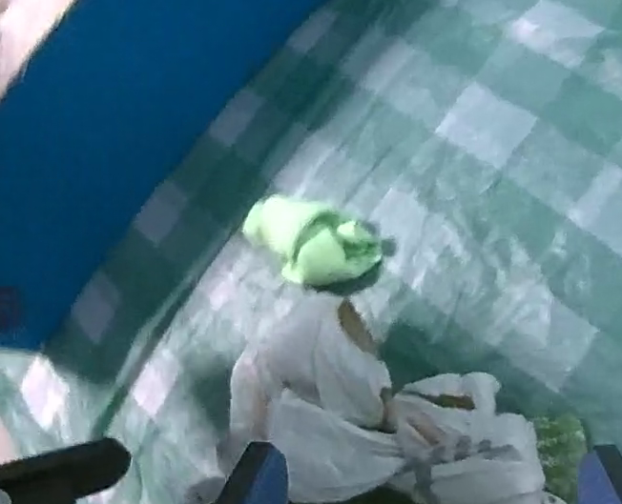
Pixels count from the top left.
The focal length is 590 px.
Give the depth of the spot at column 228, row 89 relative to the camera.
~29.1 centimeters
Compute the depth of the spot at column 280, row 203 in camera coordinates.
~23.9 centimeters
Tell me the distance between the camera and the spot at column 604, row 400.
~19.3 centimeters
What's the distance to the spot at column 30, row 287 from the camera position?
~27.1 centimeters
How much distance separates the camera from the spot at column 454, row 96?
~25.1 centimeters
